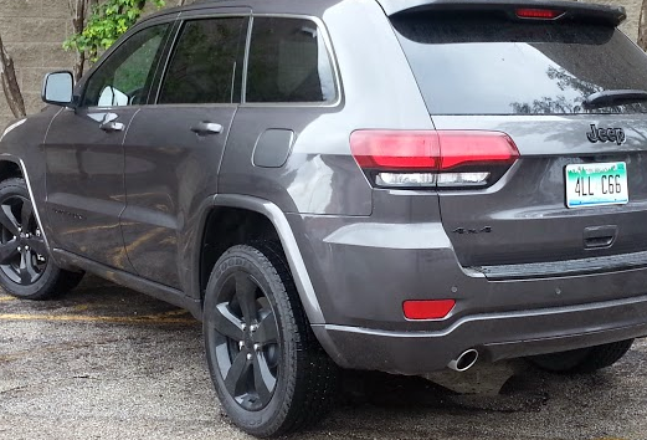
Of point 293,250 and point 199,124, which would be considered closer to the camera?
point 293,250

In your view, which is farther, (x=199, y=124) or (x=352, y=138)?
(x=199, y=124)

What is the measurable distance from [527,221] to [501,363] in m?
1.81

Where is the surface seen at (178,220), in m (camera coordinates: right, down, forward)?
(-0.65, 0.00, 4.63)

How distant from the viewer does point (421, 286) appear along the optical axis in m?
3.50

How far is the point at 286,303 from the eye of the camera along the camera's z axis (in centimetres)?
391

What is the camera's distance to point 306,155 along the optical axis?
380 cm

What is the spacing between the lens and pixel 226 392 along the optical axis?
14.2 feet

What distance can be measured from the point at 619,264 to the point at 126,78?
2.82 meters

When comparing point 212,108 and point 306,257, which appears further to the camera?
point 212,108

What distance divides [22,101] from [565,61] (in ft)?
20.8

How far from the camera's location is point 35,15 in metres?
9.52

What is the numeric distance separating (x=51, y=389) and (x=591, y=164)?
2.70 meters

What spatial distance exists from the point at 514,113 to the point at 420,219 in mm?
555

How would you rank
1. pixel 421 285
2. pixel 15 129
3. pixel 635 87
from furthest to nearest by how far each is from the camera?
1. pixel 15 129
2. pixel 635 87
3. pixel 421 285

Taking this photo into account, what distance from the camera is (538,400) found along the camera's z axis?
4702mm

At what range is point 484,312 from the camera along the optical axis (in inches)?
141

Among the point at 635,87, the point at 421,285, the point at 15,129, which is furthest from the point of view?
the point at 15,129

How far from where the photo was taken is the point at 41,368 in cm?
519

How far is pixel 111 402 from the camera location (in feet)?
15.3

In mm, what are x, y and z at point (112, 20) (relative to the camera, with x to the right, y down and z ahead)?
(-1601, -1512, 7769)

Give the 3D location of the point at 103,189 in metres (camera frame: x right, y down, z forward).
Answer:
(-1.13, -0.16, 5.30)

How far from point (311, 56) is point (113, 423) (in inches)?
69.3
